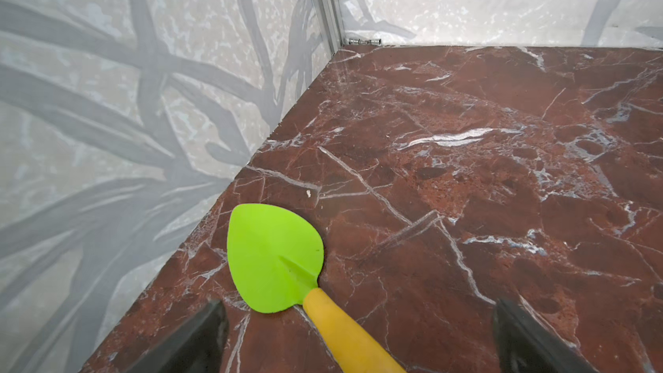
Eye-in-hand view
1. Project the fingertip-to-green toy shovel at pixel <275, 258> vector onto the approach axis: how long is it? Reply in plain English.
About 104 mm, forward only.
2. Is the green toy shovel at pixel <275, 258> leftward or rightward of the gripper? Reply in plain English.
Left, that's it.
